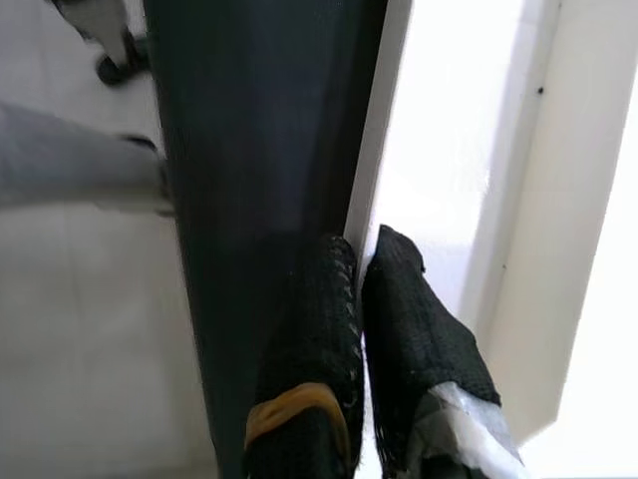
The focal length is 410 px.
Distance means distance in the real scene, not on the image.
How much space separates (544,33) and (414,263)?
146 mm

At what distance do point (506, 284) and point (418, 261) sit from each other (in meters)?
0.104

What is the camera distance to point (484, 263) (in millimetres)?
161

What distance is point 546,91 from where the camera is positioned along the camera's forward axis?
16.5 centimetres

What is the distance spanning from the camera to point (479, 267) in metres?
0.160

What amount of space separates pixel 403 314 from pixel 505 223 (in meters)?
0.116

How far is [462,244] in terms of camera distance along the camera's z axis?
0.508 ft

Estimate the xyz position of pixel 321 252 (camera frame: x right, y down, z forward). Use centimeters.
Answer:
(0.0, 0.3, 7.7)

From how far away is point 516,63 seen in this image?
16.0 cm

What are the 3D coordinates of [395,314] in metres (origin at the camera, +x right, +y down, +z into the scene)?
(0.012, 0.013, 0.067)

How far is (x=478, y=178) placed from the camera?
0.507 feet

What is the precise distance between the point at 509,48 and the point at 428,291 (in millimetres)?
134

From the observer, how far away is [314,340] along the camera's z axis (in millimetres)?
61

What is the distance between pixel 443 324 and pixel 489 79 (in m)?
0.126

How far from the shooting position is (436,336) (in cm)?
6.2

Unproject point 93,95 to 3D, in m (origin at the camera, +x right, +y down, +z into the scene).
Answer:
(-0.449, -0.274, 0.783)

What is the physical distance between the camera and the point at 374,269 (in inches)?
3.13
